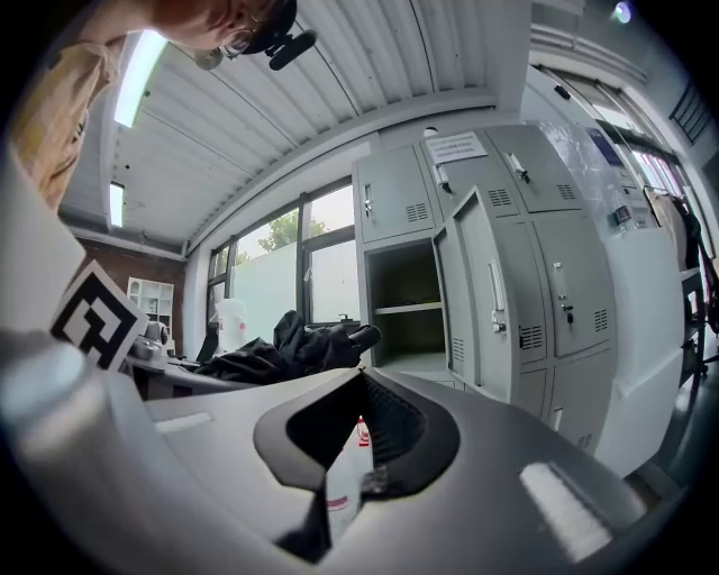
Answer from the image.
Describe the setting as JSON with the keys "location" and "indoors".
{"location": "room with metal lockers and large windows", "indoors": true}
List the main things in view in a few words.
Grey metal lockers, windows, crumpled black fabric, black-and-white marker, ceiling lights, part of a person
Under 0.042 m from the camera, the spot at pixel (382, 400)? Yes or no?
No.
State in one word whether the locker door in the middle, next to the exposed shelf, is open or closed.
Open
